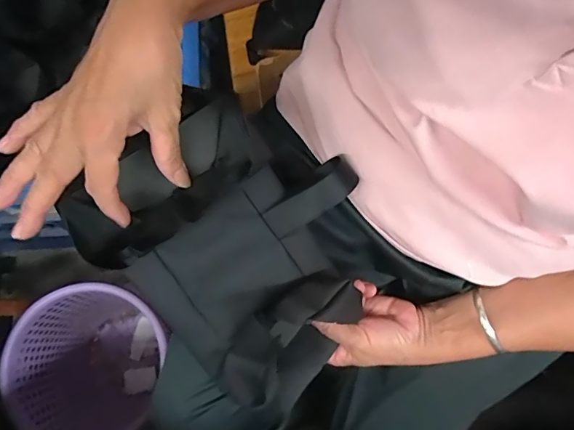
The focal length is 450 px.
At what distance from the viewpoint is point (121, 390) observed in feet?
3.223

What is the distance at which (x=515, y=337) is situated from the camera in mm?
392

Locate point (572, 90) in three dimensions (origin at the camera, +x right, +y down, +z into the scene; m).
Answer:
(0.146, -0.064, 0.231)

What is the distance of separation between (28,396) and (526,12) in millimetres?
900

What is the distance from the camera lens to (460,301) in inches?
16.69

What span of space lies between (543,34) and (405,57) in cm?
7.9

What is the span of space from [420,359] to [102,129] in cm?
33.3

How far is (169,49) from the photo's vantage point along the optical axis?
28.7 cm

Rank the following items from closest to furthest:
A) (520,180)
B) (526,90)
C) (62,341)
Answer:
(526,90), (520,180), (62,341)

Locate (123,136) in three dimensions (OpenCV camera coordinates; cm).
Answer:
(-10.6, -5.1, 29.3)

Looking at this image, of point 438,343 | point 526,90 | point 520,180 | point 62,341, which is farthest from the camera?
point 62,341

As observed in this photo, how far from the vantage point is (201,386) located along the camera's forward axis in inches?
16.53

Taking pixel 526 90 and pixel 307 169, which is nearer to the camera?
pixel 526 90

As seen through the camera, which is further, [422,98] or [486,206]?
[486,206]

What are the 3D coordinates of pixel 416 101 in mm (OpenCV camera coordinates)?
(84, -74, 294)

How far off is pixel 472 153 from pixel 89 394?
93.9 cm

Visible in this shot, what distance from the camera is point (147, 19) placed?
27.5 centimetres

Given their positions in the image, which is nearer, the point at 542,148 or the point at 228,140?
the point at 542,148

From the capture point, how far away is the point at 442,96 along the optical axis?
27.2cm

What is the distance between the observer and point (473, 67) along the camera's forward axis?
0.243 metres

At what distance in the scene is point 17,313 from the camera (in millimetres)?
761

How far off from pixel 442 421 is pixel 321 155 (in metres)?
0.293

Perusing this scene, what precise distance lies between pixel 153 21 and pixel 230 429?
36.7 cm
